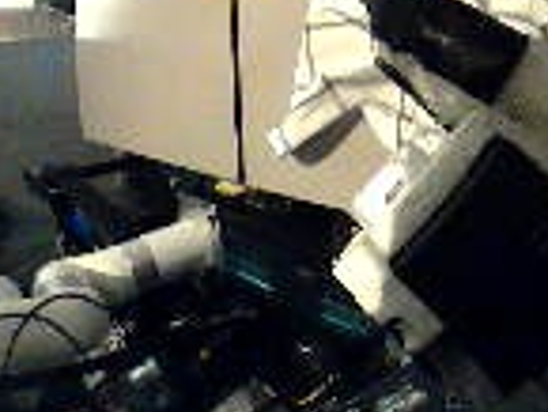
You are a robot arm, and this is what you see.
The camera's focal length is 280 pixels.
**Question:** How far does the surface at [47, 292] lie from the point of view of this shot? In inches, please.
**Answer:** Approximately 13.1 in.

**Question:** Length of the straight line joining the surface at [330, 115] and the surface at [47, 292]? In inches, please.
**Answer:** Approximately 16.9 in.

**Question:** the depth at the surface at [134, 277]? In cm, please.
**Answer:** Approximately 44.2 cm.

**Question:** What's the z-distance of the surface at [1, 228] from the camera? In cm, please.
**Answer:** Approximately 160.7 cm.

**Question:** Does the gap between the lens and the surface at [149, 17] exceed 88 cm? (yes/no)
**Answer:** No.

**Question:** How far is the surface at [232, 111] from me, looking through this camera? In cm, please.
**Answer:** Approximately 35.3 cm.

